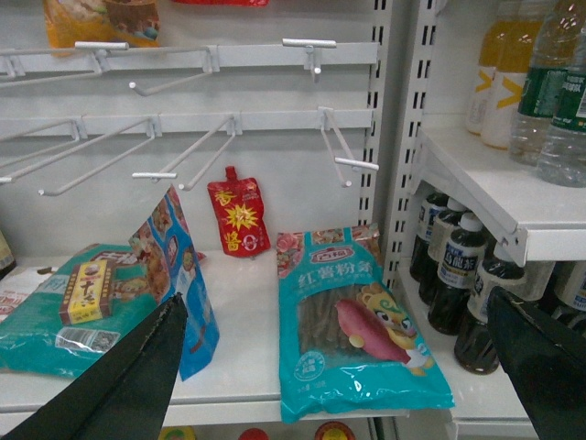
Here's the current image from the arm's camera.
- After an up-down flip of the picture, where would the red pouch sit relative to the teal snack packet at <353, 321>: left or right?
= left
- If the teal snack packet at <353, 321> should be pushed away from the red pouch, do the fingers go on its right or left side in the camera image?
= left
